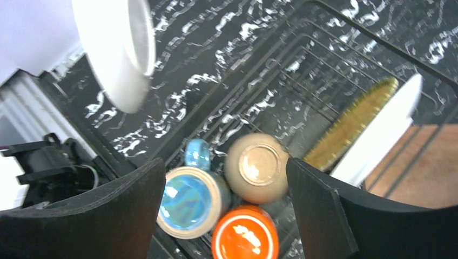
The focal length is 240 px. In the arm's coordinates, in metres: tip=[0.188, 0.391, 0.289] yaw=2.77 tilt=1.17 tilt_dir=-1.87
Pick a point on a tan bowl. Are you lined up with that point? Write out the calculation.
Tan bowl: at (256, 176)
Going straight down, the gripper lands at: (246, 183)
Error right in the image ≈ 0.013 m
Error up in the image ≈ 0.010 m
Image right, in the arm's axes = (cos(yaw), sin(yaw)) = (cos(2.77), sin(2.77)) = (-0.932, 0.363)
Image up, in the arm's axes = (-sin(yaw), cos(yaw)) = (-0.363, -0.932)
Move = error right × image right + error up × image up = 0.013 × (-0.932, 0.363) + 0.010 × (-0.363, -0.932) = (-0.016, -0.005) m
Goal = tip + move = (0.188, 0.391) + (-0.016, -0.005) = (0.172, 0.386) m
Length of the move = √((-0.016)² + (-0.005)²) = 0.017 m
Lined up (within 0.02 m)? 0.017 < 0.02, so yes
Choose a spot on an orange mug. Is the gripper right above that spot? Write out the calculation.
Orange mug: at (246, 237)
Going straight down, the gripper lands at: (246, 183)
Error right in the image ≈ -0.001 m
Error up in the image ≈ -0.066 m
Image right, in the arm's axes = (cos(yaw), sin(yaw)) = (cos(2.77), sin(2.77)) = (-0.932, 0.363)
Image up, in the arm's axes = (-sin(yaw), cos(yaw)) = (-0.363, -0.932)
Move = error right × image right + error up × image up = -0.001 × (-0.932, 0.363) + (-0.066) × (-0.363, -0.932) = (0.025, 0.061) m
Goal = tip + move = (0.188, 0.391) + (0.025, 0.061) = (0.213, 0.452) m
Length of the move = √(0.025² + 0.061²) = 0.066 m
Lined up (within 0.02 m)? 0.066 ≥ 0.02, so no
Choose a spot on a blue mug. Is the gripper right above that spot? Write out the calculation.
Blue mug: at (189, 202)
Going straight down, the gripper lands at: (246, 183)
Error right in the image ≈ -0.066 m
Error up in the image ≈ -0.024 m
Image right, in the arm's axes = (cos(yaw), sin(yaw)) = (cos(2.77), sin(2.77)) = (-0.932, 0.363)
Image up, in the arm's axes = (-sin(yaw), cos(yaw)) = (-0.363, -0.932)
Move = error right × image right + error up × image up = -0.066 × (-0.932, 0.363) + (-0.024) × (-0.363, -0.932) = (0.070, -0.002) m
Goal = tip + move = (0.188, 0.391) + (0.070, -0.002) = (0.258, 0.389) m
Length of the move = √(0.070² + (-0.002)²) = 0.070 m
Lined up (within 0.02 m)? 0.070 ≥ 0.02, so no
